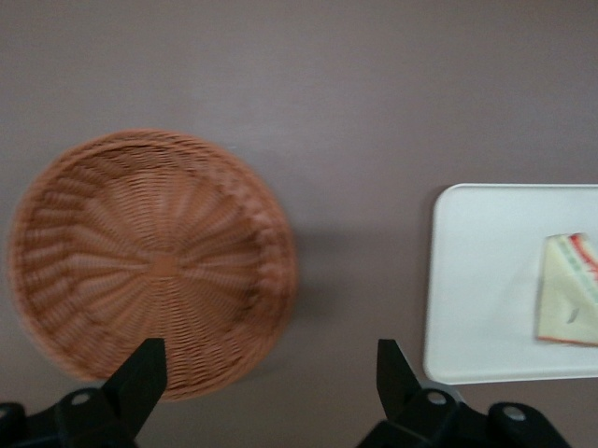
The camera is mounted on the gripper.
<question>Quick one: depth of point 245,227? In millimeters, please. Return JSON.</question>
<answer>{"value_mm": 421}</answer>
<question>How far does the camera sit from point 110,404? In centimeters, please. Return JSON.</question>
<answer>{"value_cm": 11.1}</answer>
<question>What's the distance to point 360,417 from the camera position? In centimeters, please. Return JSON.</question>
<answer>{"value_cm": 48.5}</answer>
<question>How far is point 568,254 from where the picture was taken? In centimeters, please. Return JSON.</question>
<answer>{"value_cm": 47.3}</answer>
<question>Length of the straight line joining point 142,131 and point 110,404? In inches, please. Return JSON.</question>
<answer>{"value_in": 11.7}</answer>
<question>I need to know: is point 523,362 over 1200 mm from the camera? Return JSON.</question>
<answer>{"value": false}</answer>
